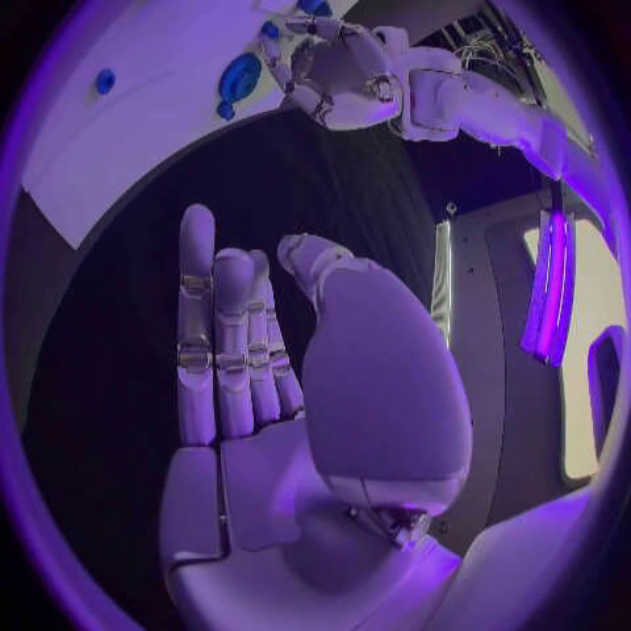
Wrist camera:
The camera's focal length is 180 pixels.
Between the spot at pixel (x=454, y=292) and the spot at pixel (x=221, y=149), the one more in the foreground is the spot at pixel (x=221, y=149).
The estimated depth of the spot at pixel (x=182, y=191) from the camera is 0.17 m.
The distance between the lens and the spot at pixel (x=460, y=314) is 1.91 m.
The distance between the lens and the spot at pixel (x=447, y=243) is 2.31 m.
From the lens, the spot at pixel (x=208, y=182) is about 0.20 m away.
Measured from the camera, the spot at pixel (x=451, y=235) is 2.29 m away.
Measured point to point, the spot at pixel (x=460, y=314) and the spot at pixel (x=451, y=235) are 1.17 m apart.
